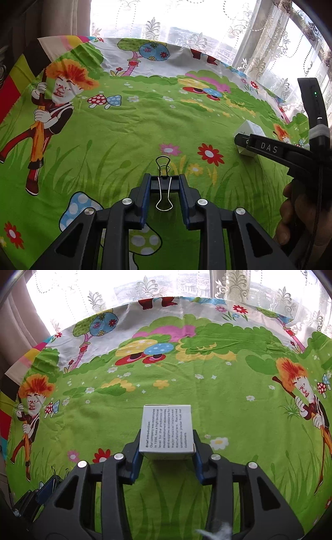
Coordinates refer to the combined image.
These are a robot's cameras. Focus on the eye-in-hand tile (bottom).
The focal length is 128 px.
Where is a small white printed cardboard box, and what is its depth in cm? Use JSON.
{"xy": [167, 430], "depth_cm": 9.3}
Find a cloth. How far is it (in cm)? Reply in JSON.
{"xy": [186, 386], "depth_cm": 16.5}
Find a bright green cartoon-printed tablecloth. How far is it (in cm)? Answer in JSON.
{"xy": [238, 411], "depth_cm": 13.4}
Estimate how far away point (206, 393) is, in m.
0.155
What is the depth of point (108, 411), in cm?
15.9
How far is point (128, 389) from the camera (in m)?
0.174
